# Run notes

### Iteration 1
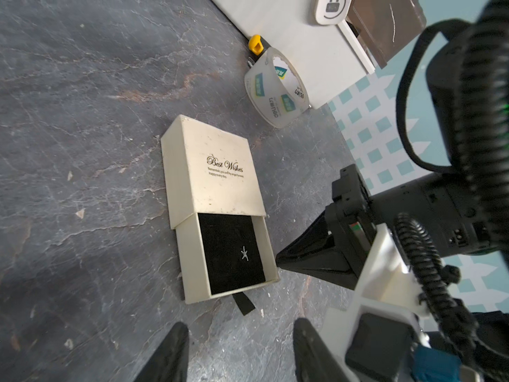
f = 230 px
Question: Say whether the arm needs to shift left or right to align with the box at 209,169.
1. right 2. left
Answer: 2. left


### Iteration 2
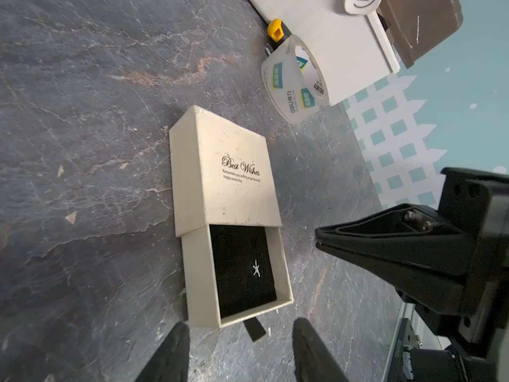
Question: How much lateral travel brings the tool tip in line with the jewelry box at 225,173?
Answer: left: 0.4 inches


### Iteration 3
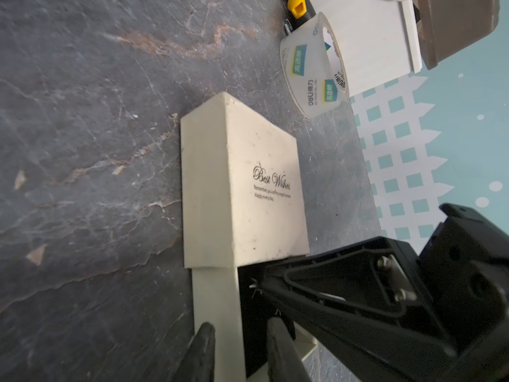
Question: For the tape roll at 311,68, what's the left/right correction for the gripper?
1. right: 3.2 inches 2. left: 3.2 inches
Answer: 1. right: 3.2 inches


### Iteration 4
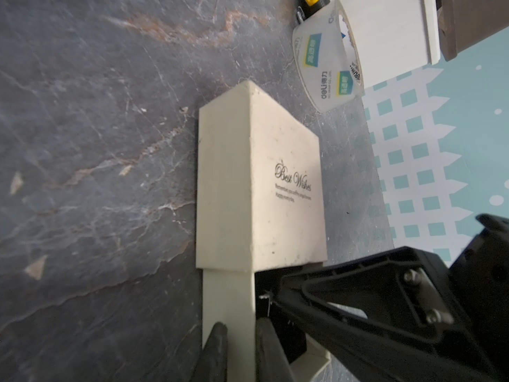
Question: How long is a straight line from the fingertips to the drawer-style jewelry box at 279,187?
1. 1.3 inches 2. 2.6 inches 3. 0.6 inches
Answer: 2. 2.6 inches


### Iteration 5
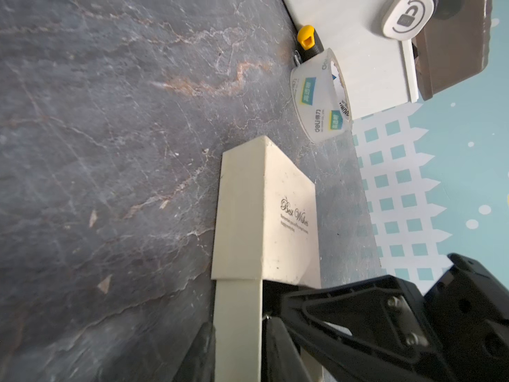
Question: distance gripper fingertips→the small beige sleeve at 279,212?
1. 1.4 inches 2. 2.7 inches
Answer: 2. 2.7 inches

